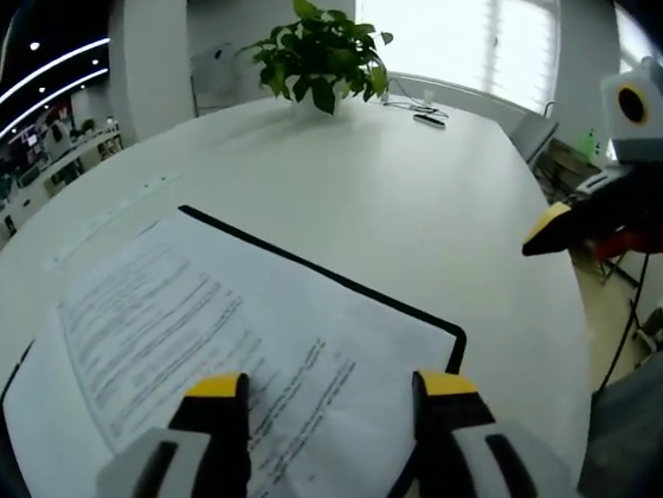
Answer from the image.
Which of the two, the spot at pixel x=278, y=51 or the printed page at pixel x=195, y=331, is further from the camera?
The spot at pixel x=278, y=51
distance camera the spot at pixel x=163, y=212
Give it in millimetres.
Approximately 258 millimetres
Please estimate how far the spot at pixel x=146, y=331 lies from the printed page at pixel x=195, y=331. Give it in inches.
Approximately 1.6 inches
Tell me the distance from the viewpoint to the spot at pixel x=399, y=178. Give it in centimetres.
Approximately 32.5 centimetres
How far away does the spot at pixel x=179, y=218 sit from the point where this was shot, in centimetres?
Approximately 23.4 centimetres
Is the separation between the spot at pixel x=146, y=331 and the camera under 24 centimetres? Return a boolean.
True
